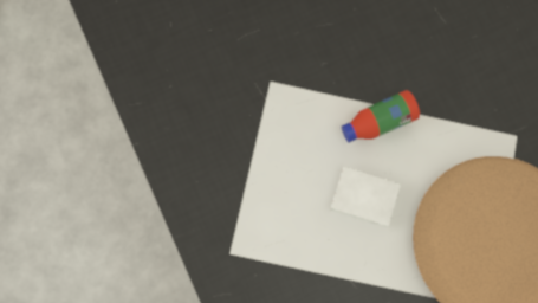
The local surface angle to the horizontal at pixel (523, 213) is 0°.
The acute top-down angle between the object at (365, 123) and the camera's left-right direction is 24°.
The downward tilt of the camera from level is 77°.
